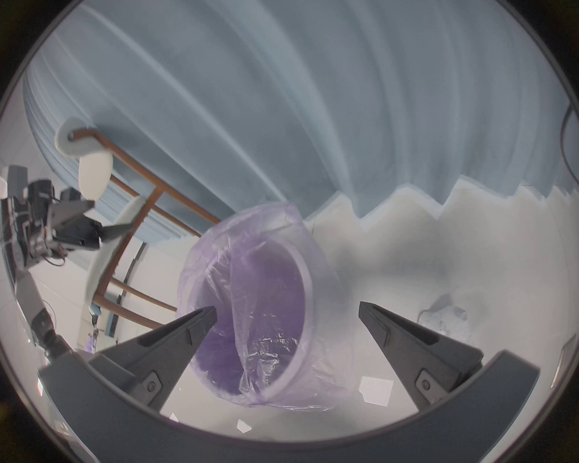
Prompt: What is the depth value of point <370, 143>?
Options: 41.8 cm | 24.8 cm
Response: 24.8 cm

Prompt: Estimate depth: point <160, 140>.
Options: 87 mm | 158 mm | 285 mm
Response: 285 mm

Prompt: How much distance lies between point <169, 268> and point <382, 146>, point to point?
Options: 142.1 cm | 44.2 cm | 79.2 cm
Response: 142.1 cm

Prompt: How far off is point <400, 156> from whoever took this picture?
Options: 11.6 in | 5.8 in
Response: 11.6 in

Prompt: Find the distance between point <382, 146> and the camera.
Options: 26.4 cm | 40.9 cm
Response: 26.4 cm

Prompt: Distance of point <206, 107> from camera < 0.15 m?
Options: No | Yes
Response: No

